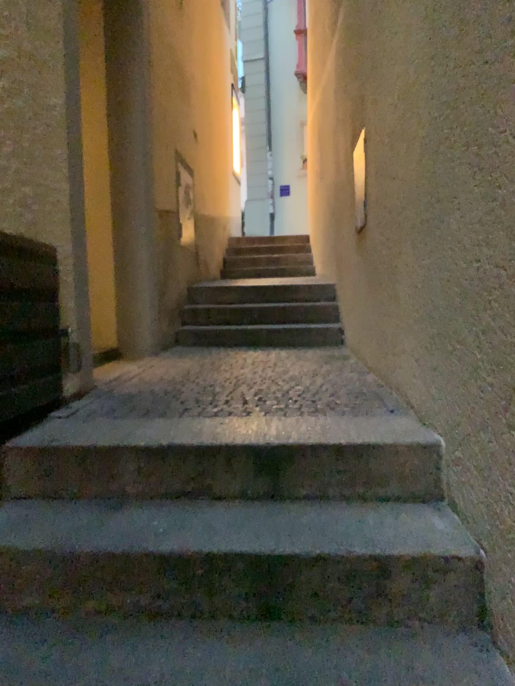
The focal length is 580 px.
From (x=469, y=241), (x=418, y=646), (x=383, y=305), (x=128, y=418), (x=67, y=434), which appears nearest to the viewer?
(x=418, y=646)

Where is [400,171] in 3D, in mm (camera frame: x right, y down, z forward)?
(545, -624, 2188)

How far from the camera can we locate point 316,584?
1.35 meters

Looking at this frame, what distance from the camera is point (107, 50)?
4.02 metres

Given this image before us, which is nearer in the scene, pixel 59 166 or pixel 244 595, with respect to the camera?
pixel 244 595

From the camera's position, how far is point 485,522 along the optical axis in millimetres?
1337

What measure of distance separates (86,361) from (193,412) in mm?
572

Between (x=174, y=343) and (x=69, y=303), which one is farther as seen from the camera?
(x=174, y=343)

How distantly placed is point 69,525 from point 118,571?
0.23 m

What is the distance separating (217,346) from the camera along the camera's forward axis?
14.8ft

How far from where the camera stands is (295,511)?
1.60 meters

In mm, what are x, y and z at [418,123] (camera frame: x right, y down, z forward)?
(526, -689, 1867)

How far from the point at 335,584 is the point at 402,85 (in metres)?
1.69

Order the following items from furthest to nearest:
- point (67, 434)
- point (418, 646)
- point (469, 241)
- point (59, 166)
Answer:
point (59, 166) → point (67, 434) → point (469, 241) → point (418, 646)

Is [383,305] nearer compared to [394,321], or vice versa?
[394,321]

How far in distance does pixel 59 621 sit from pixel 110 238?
10.0 ft

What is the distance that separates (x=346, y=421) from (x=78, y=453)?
2.89 ft

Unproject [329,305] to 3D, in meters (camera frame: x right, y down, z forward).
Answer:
(0.63, -0.26, 4.93)

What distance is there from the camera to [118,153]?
4.02m

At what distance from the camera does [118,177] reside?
4.02 m

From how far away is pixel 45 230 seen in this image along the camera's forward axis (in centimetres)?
212

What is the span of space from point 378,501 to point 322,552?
29cm

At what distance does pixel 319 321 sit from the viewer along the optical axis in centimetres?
483
